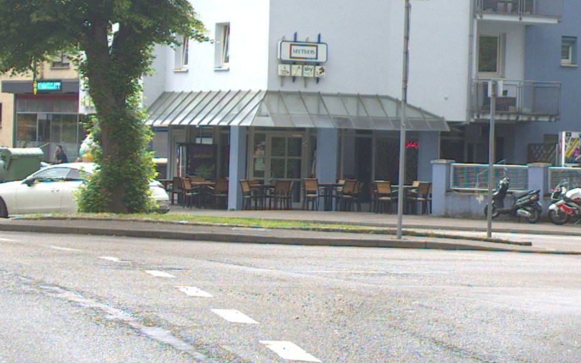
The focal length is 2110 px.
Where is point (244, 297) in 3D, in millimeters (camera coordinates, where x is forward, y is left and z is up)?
(20933, 464, -1144)

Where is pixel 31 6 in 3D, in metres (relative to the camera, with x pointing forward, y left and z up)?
(39.96, 4.91, 3.30)

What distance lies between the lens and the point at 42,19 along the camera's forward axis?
4004 centimetres

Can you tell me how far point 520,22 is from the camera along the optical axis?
61.3 metres

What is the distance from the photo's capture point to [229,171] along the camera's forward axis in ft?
215

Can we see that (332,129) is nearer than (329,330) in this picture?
No

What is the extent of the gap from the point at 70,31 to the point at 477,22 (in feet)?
73.3

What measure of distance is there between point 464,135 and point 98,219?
26.5m

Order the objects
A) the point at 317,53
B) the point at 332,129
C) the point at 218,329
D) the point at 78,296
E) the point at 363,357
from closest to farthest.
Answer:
the point at 363,357 < the point at 218,329 < the point at 78,296 < the point at 317,53 < the point at 332,129

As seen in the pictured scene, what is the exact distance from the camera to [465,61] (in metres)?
60.8

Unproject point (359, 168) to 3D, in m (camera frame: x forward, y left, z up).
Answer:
(62.15, -2.02, 0.36)

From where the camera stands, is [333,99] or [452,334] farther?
[333,99]

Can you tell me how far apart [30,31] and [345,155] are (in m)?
20.4

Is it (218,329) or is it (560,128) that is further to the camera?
(560,128)

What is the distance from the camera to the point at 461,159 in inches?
2153

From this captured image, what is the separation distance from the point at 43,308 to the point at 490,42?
4295 cm

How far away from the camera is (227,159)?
65.7 m

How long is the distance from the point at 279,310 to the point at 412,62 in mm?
41489

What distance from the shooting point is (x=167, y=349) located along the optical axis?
1528 centimetres

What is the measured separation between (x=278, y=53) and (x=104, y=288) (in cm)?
3809

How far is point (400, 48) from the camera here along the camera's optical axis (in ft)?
198

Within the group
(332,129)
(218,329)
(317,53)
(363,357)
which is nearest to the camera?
(363,357)

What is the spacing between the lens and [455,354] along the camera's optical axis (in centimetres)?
1587
